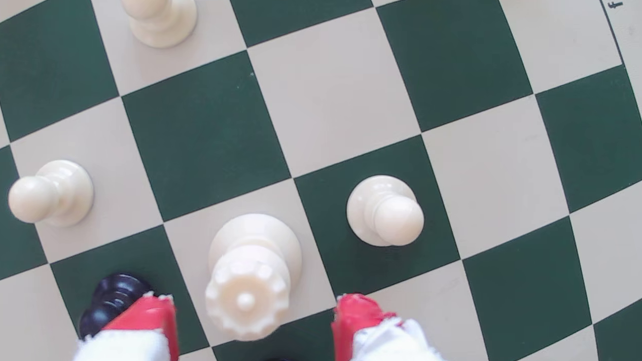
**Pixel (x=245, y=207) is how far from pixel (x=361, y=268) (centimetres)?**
Roughly 3.6cm.

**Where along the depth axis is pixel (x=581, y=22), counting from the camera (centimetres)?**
Roughly 17.4cm.

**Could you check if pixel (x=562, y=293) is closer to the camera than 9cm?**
No.

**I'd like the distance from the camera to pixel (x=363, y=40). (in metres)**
Roughly 0.170m.

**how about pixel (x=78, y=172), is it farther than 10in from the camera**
No.

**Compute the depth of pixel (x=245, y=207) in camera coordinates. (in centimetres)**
Roughly 16.9cm.

